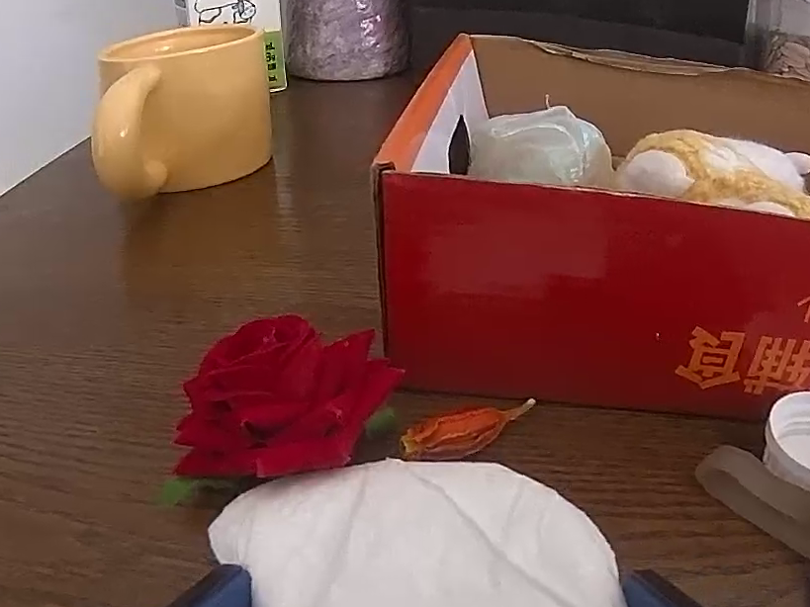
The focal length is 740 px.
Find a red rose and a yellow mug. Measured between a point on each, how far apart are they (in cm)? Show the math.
Red rose: at (277, 405), depth ≈ 17.5 cm
Yellow mug: at (188, 119), depth ≈ 33.8 cm
Offset across the image ≈ 16.8 cm
Depth offset = 33.8 − 17.5 = 16.3 cm
Total distance = √(offset across the image² + depth offset²) = √(16.8² + 16.3²) = 23.4 cm
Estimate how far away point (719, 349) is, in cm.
19.8
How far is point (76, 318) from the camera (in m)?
0.26
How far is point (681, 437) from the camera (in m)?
0.21
